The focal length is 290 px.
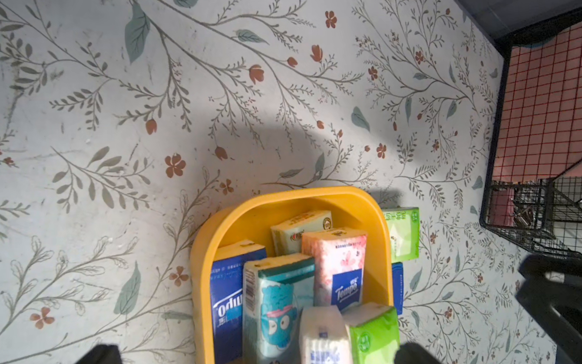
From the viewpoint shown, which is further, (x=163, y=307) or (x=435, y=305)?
(x=435, y=305)

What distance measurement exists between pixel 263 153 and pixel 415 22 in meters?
0.267

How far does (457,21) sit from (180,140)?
1.372ft

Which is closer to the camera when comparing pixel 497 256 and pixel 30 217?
pixel 30 217

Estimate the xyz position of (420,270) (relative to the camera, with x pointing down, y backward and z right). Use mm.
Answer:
(103, -383, 156)

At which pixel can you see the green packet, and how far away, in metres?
[402, 233], 0.317 metres

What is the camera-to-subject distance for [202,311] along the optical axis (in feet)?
0.505

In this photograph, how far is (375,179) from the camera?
339 millimetres

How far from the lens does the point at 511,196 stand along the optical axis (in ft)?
1.501

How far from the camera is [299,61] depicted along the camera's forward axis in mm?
279

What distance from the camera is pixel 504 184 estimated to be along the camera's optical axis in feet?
1.523

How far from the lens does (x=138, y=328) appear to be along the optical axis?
0.624 ft

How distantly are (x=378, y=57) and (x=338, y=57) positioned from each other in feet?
0.204

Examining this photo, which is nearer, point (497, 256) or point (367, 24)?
point (367, 24)

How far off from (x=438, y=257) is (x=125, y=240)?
379mm

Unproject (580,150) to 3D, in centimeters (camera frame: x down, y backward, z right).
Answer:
(-3.5, -41.2, 34.9)

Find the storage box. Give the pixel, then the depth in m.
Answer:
[201, 276], 0.154 m

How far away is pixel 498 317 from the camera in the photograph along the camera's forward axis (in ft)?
1.650

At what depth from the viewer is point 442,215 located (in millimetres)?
414
